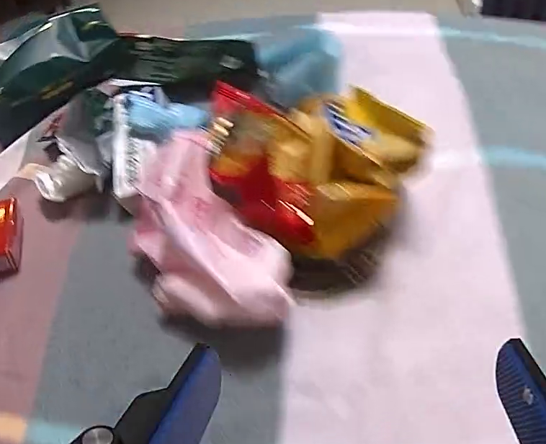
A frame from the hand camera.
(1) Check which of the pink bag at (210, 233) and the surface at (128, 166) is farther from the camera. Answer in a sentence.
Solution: That's the surface at (128, 166).
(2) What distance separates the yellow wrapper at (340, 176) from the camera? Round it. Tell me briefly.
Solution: Maybe 23 cm.
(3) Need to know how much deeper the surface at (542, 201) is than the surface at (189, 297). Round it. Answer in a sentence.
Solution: The surface at (542, 201) sits 4 cm further back.
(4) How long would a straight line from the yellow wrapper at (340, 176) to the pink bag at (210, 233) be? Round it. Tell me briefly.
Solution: roughly 7 cm
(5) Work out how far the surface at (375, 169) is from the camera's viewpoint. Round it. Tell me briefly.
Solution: Roughly 23 cm from the viewpoint.
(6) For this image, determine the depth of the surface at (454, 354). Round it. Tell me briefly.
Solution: Maybe 21 cm.
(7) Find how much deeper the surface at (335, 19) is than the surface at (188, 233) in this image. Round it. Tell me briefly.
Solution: 24 cm behind.
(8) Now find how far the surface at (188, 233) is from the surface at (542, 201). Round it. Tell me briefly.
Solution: About 23 cm, straight-line.
